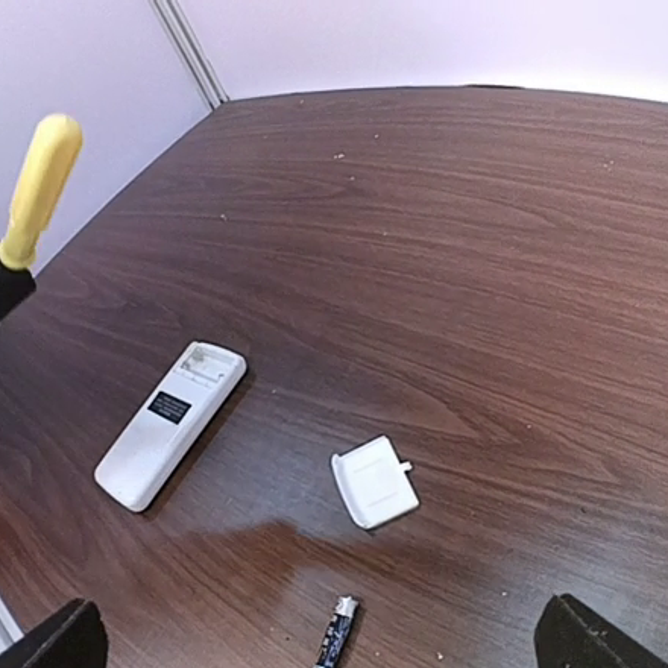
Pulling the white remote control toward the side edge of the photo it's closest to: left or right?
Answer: Left
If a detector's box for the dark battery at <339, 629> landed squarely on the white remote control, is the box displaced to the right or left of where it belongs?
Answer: Left
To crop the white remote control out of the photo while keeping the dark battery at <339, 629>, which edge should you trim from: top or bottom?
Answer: Top
